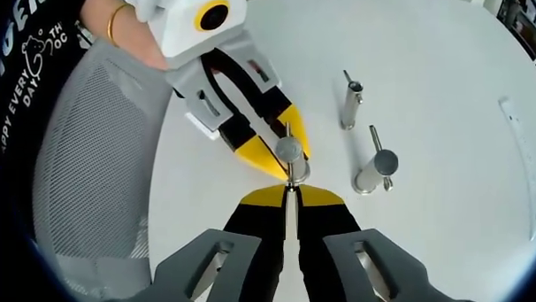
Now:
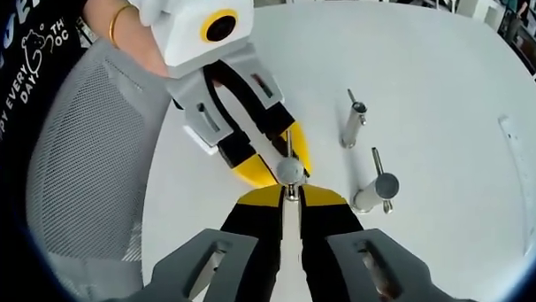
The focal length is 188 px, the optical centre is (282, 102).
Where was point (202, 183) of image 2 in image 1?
[204, 172]
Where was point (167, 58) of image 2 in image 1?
[164, 50]
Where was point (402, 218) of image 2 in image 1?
[405, 199]
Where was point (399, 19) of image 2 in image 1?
[394, 3]
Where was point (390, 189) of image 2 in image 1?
[389, 166]
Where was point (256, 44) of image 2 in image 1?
[251, 32]
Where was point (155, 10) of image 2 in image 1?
[150, 6]
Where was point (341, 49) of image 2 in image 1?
[337, 34]
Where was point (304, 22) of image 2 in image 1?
[300, 10]
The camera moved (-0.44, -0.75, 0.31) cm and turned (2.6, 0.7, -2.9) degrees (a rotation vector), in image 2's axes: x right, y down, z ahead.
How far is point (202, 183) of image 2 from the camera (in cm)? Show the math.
Match in image 1: (204, 172)
Lens distortion: too large to triangulate
Depth ≈ 18.2 cm
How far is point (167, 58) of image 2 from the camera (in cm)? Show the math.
Match in image 1: (164, 50)
Lens distortion: too large to triangulate
Depth ≈ 10.5 cm
